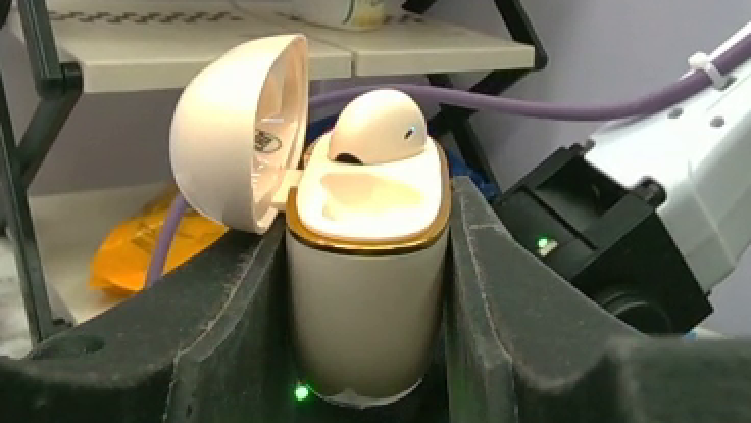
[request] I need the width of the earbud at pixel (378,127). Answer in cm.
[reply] 1.5 centimetres
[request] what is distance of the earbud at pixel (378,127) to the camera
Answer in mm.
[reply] 125 millimetres
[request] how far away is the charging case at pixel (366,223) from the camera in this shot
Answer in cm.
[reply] 10.4 centimetres
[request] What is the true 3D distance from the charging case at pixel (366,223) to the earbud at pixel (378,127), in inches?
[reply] 1.0 inches
